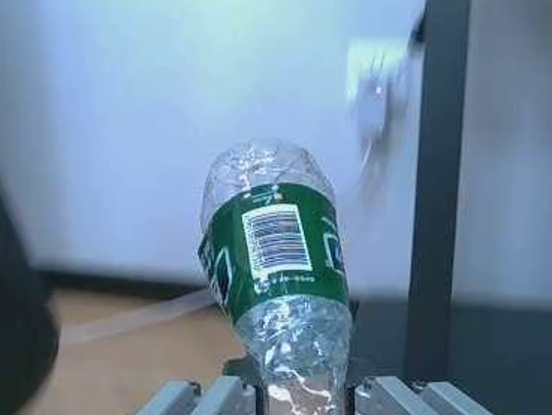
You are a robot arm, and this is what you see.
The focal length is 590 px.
lens-to-spot at pixel 108,373 distance ... 80.7 cm
deeper of the spot at pixel 464,262 and the spot at pixel 434,364 ... The spot at pixel 464,262
spatial distance the spot at pixel 362,111 to the spot at pixel 367,11 ... 13.8 cm
the spot at pixel 261,32 z distance from camera ... 87.5 cm
